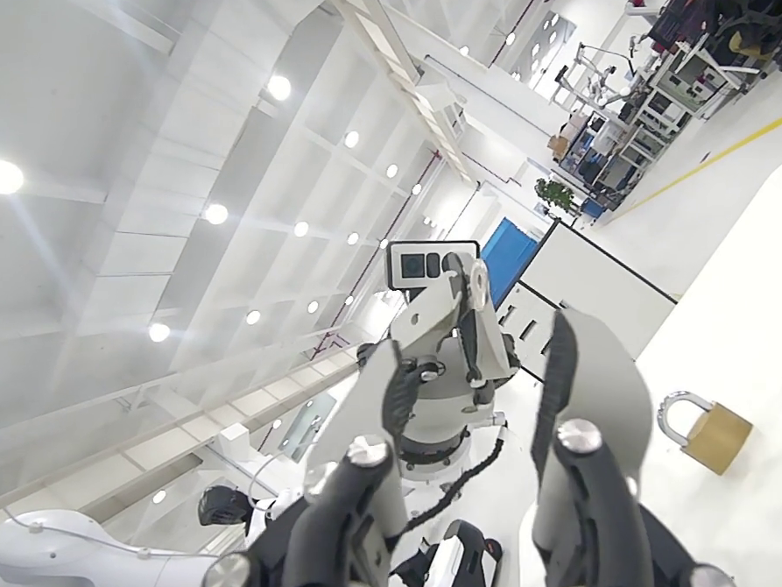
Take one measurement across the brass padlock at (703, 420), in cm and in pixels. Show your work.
Physical span ≈ 4.1 cm
Edges: (684, 451), (715, 403)
Span in pixels = √((715 − 684)² + (451 − 403)²) = 57 px
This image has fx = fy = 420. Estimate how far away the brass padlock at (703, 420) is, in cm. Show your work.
Depth = focal length × physical span / span in pixels = 420 × 4.1 / 57 = 30.2 cm
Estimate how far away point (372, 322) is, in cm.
635.5
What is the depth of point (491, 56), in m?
5.643
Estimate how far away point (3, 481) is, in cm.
320.6
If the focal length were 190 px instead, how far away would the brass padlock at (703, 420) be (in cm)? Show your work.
Depth = focal length × physical span / span in pixels = 190 × 4.1 / 57 = 13.7 cm
